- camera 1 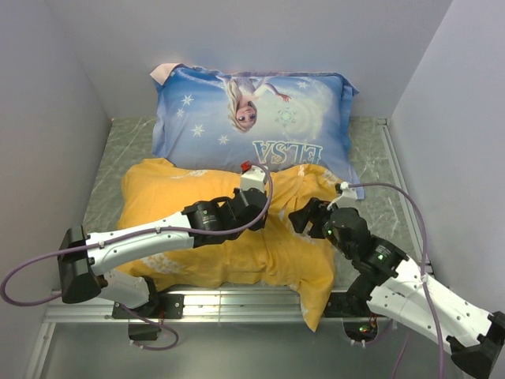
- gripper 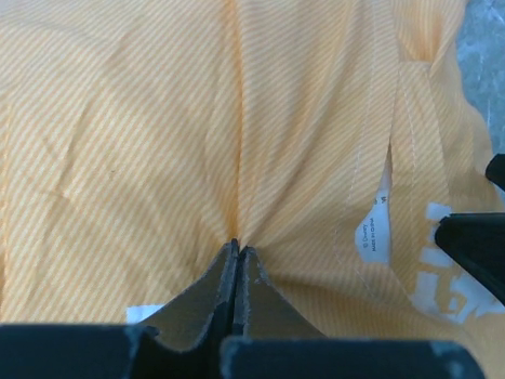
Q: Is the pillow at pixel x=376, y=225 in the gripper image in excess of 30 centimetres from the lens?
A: no
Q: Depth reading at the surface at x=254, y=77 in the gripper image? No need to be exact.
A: 16 centimetres
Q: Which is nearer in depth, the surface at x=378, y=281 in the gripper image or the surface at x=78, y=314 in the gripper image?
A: the surface at x=78, y=314 in the gripper image
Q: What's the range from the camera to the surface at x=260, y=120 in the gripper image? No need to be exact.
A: 15 centimetres
